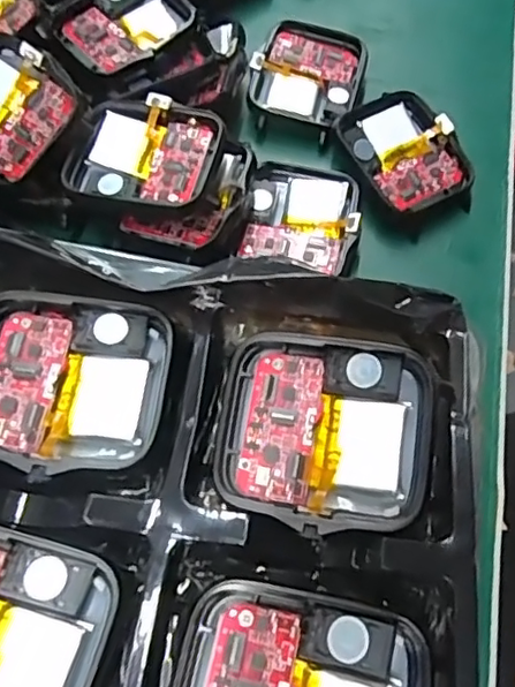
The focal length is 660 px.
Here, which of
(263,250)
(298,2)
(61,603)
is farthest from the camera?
(298,2)

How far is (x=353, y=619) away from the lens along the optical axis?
0.384ft

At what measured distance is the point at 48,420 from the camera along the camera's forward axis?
0.139 meters

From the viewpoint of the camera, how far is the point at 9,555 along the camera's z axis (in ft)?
0.413

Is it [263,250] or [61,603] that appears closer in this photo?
[61,603]

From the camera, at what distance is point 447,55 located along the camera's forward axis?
24.3 centimetres

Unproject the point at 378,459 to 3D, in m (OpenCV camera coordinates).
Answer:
(0.024, 0.023, 0.132)

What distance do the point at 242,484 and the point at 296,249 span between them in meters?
0.088

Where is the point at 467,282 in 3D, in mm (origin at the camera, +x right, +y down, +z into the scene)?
(67, -19, 203)

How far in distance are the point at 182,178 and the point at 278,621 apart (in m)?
0.120

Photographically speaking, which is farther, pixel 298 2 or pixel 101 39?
pixel 298 2

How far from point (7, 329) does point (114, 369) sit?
0.025 meters

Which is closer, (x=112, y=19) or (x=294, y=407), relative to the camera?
(x=294, y=407)

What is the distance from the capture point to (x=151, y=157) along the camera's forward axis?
0.628 feet

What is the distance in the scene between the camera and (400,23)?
0.814 feet

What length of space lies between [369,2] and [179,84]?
0.094 m

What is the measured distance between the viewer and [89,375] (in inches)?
5.67

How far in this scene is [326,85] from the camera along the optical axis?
22.7 centimetres

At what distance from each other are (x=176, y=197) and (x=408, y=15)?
13.8 cm

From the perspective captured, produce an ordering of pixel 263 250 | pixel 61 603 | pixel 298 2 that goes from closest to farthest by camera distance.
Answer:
1. pixel 61 603
2. pixel 263 250
3. pixel 298 2

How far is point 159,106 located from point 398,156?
0.079 m

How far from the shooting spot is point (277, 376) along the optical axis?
5.49 inches

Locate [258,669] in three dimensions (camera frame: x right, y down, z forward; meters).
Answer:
(0.000, 0.056, 0.118)
